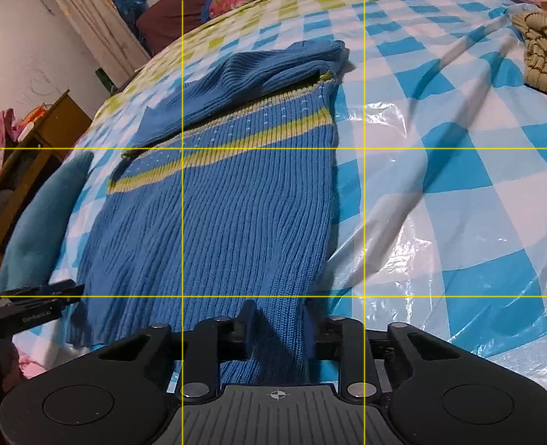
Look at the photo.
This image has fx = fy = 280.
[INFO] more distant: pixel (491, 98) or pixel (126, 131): Pixel (126, 131).
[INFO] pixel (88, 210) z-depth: 39.5 centimetres.
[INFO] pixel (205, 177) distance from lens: 26.4 centimetres.
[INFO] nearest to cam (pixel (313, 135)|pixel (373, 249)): Pixel (373, 249).
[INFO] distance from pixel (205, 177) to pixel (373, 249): 17.1 centimetres.
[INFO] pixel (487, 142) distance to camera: 17.0 centimetres.
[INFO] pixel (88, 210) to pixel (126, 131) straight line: 23.4 centimetres.
